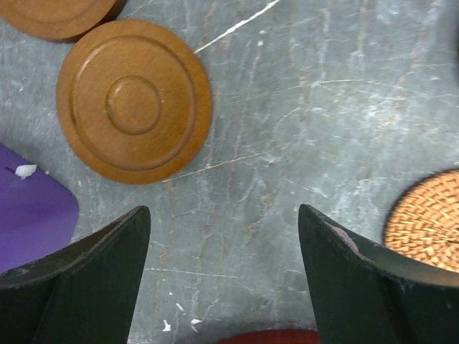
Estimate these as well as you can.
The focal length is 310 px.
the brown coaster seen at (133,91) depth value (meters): 0.212
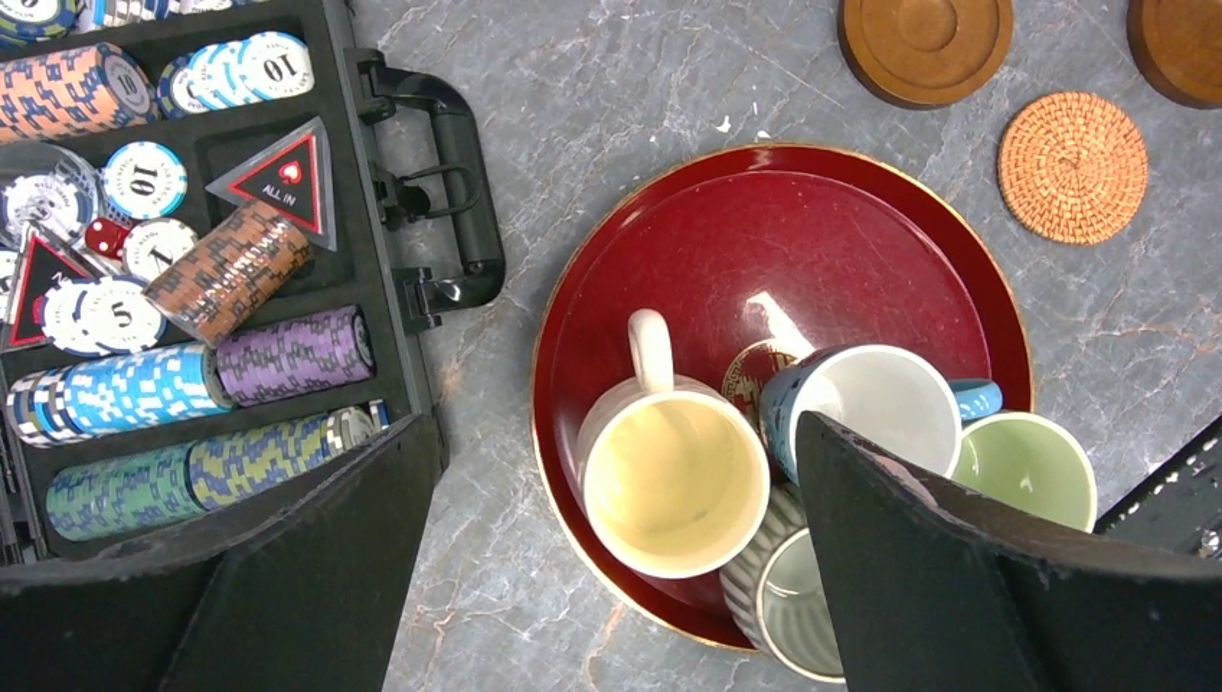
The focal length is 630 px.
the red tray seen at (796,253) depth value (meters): 0.389
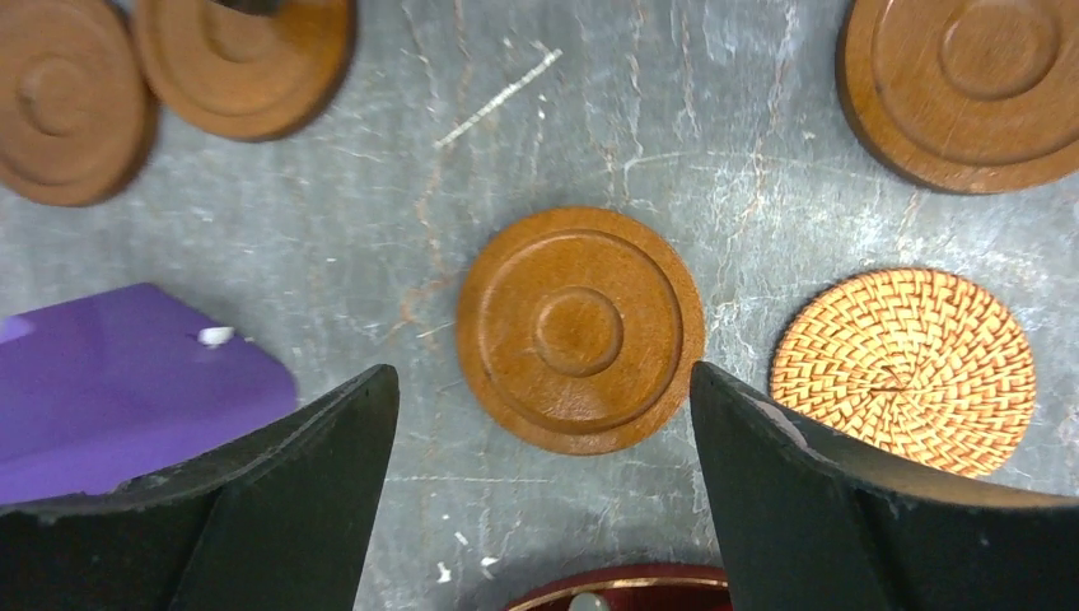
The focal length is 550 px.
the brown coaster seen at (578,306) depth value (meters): 0.243
